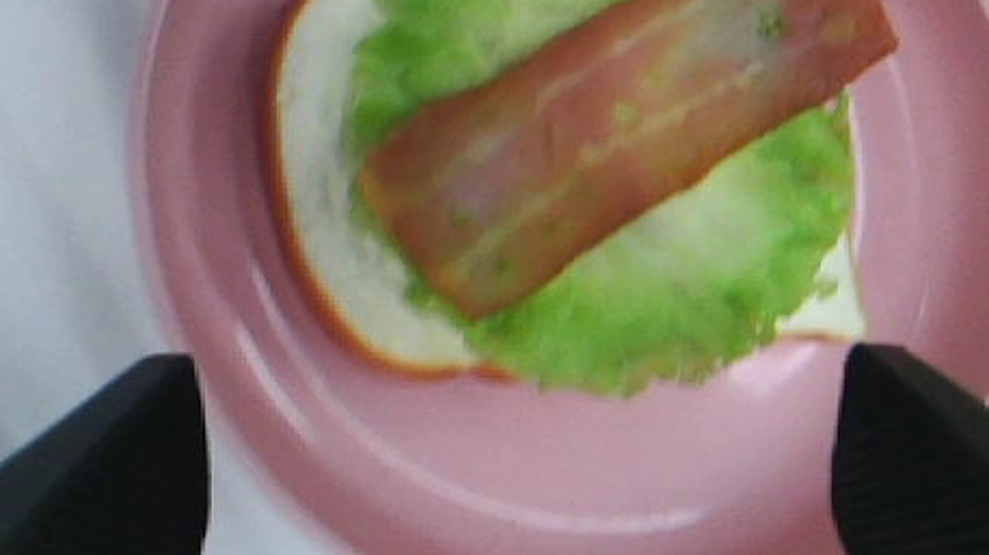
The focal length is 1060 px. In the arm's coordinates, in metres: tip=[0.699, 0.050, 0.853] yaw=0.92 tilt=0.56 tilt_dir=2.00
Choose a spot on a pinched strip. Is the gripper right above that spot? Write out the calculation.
Pinched strip: at (515, 171)
Spot straight below the gripper: (364, 355)
Offset right in the image ≈ 0.027 m
Offset up in the image ≈ 0.038 m
Image right, in the arm's axes = (cos(yaw), sin(yaw)) = (cos(0.92), sin(0.92)) = (0.606, 0.796)
Image up, in the arm's axes = (-sin(yaw), cos(yaw)) = (-0.796, 0.606)
Move = offset right · image right + offset up · image up = 0.027 · (0.606, 0.796) + 0.038 · (-0.796, 0.606) = (-0.014, 0.045) m
Target = tip + move = (0.699, 0.050) + (-0.014, 0.045) = (0.685, 0.095) m
Distance to move = √((-0.014)² + 0.045²) = 0.047 m
Lined up (within 0.02 m)? 0.047 ≥ 0.02, so no
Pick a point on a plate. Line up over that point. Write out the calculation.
Plate: at (664, 510)
Spot straight below the gripper: (364, 355)
Offset right in the image ≈ 0.075 m
Offset up in the image ≈ -0.037 m
Image right, in the arm's axes = (cos(yaw), sin(yaw)) = (cos(0.92), sin(0.92)) = (0.606, 0.796)
Image up, in the arm's axes = (-sin(yaw), cos(yaw)) = (-0.796, 0.606)
Move = offset right · image right + offset up · image up = 0.075 · (0.606, 0.796) + (-0.037) · (-0.796, 0.606) = (0.075, 0.037) m
Target = tip + move = (0.699, 0.050) + (0.075, 0.037) = (0.774, 0.087) m
Distance to move = √(0.075² + 0.037²) = 0.084 m
Lined up already (within 0.02 m)? 0.084 ≥ 0.02, so no
